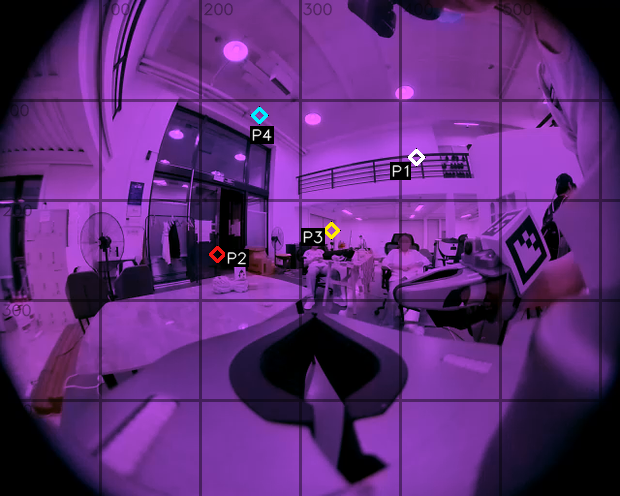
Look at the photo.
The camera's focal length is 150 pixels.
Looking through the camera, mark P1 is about 11.4 feet away.
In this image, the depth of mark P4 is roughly 10.8 feet.
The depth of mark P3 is 26.5 feet.
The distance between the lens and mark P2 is 11.4 feet.
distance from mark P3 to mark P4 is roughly 20.4 feet
